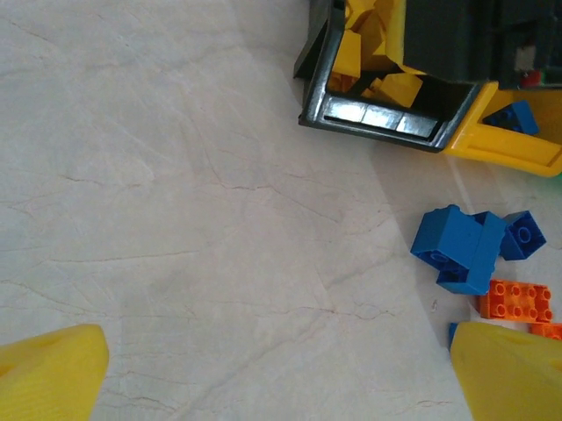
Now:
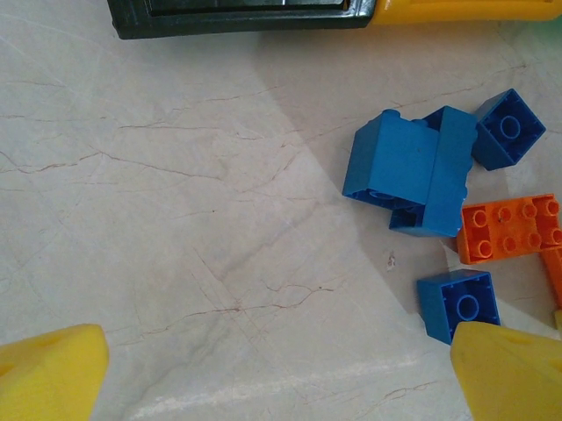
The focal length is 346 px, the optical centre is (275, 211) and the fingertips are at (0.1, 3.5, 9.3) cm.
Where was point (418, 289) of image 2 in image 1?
[450, 330]
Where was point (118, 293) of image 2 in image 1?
[262, 280]
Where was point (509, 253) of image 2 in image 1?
[516, 317]
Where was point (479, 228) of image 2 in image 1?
[499, 295]
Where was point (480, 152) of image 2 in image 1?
[503, 247]
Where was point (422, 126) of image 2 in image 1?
[473, 220]
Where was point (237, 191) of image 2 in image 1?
[347, 233]
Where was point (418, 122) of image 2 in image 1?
[470, 217]
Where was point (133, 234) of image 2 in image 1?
[279, 243]
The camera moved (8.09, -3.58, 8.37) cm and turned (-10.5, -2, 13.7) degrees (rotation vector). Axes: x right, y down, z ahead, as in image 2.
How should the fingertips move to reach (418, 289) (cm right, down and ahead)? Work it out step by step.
Match in image 1: (450, 330)
Lens distortion: small
Corrected for the turn = (450, 330) rotated by (10.5, 2, -13.7) degrees = (475, 220)
Parallax in y = 220 - 289 = -69 px
Pixels from centre = 220 - 211 = 9 px
Depth = (focal length * move down - pixels from centre * move ahead) / parallax = (346 * (-3.58) - 9 * 8.37) / (-69) = (-1238.68 - 75.33) / (-69) = -1314.01 / (-69) = 19.0 cm
Right of the camera = (x - centre x) * depth / focal length = (418 - 275) * 19.0 / 346 = 7.9 cm
Down from the camera = (y - centre y) * depth / focal length = (289 - 211) * 19.0 / 346 = 4.3 cm
From the fingertips = (right, down, depth) - fingertips = (7.9, 4.3, 19.0) - (0.1, 3.5, 9.3) = (7.8, 0.8, 9.7) cm
Between the fingers? no
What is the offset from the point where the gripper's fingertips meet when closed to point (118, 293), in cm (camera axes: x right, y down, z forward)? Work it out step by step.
Match in image 1: (262, 280)
Lens distortion: small
Corrected for the turn = (262, 280) rotated by (10.5, 2, -13.7) degrees = (283, 216)
Parallax in x = 283 - 118 = 165 px
Pixels from centre = 283 - 275 = 8 px
Depth = (focal length * move right - pixels from centre * move ahead) / parallax = (346 * 8.09 - 8 * 8.37) / 165 = (2799.14 - 66.96) / 165 = 2732.18 / 165 = 16.6 cm
Right of the camera = (x - centre x) * depth / focal length = (118 - 275) * 16.6 / 346 = -7.5 cm
Down from the camera = (y - centre y) * depth / focal length = (293 - 211) * 16.6 / 346 = 3.9 cm
From the fingertips = (right, down, depth) - fingertips = (-7.5, 3.9, 16.6) - (0.1, 3.5, 9.3) = (-7.6, 0.4, 7.3) cm
Between the fingers? no
